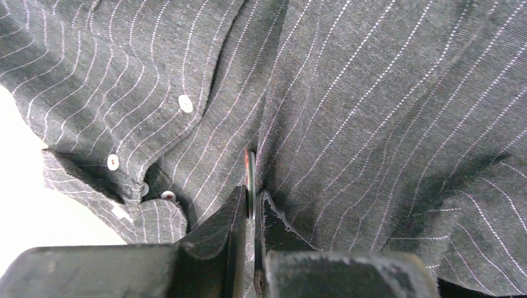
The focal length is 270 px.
To put the garment located at (384, 112) at the brooch located at (248, 167), which way in the frame must it move? Answer with up or down.
Answer: Down
which way do i move the gripper sideways to line up with the garment located at (384, 112)?
Answer: Right
Which horizontal direction does the garment located at (384, 112) take toward the brooch located at (248, 167) in this image, right or left?
Answer: Left
